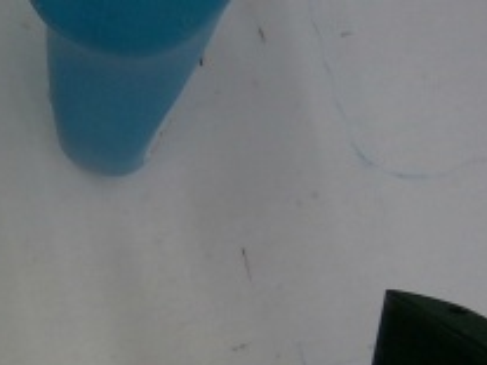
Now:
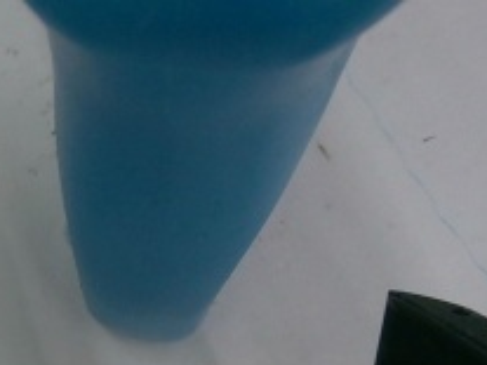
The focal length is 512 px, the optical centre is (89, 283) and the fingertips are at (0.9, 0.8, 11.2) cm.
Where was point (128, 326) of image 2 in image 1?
[90, 161]
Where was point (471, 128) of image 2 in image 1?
[381, 29]
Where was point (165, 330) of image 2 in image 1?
[116, 168]
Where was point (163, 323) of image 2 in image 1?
[116, 162]
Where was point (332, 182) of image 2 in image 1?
[263, 62]
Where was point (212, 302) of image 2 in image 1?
[148, 152]
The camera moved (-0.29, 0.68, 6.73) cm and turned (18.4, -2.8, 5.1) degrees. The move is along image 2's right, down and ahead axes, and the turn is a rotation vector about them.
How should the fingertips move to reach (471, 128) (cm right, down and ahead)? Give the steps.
Same point in image 1: (381, 29)
Lens distortion: small
Corrected for the turn = (381, 29) rotated by (-18.4, 2.8, -5.1) degrees = (367, 184)
Parallax in x = 367 - 471 = -104 px
Pixels from centre = 367 - 89 = 278 px
Depth = (focal length * move right - pixels from centre * move ahead) / parallax = (512 * (-0.29) - 278 * 6.73) / (-104) = (-148.48 - 1870.94) / (-104) = -2019.42 / (-104) = 19.4 cm
Right of the camera: about 14.6 cm
Down from the camera: about -6.0 cm
From the fingertips = (right, down, depth) - fingertips = (14.6, -6.0, 19.4) - (0.9, 0.8, 11.2) = (13.7, -6.8, 8.2) cm
Between the fingers? no
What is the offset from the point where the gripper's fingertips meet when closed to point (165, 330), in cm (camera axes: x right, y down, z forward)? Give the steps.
Same point in image 1: (116, 168)
Lens distortion: small
Corrected for the turn = (116, 168) rotated by (-18.4, 2.8, -5.1) degrees = (138, 331)
Parallax in x = 138 - 165 = -27 px
Pixels from centre = 138 - 89 = 49 px
Depth = (focal length * move right - pixels from centre * move ahead) / parallax = (512 * (-0.29) - 49 * 6.73) / (-27) = (-148.48 - 329.77) / (-27) = -478.25 / (-27) = 17.7 cm
Right of the camera = (x - centre x) * depth / focal length = (165 - 89) * 17.7 / 512 = 2.6 cm
Down from the camera = (y - centre y) * depth / focal length = (330 - 283) * 17.7 / 512 = 1.6 cm
From the fingertips = (right, down, depth) - fingertips = (2.6, 1.6, 17.7) - (0.9, 0.8, 11.2) = (1.7, 0.8, 6.5) cm
Between the fingers? no
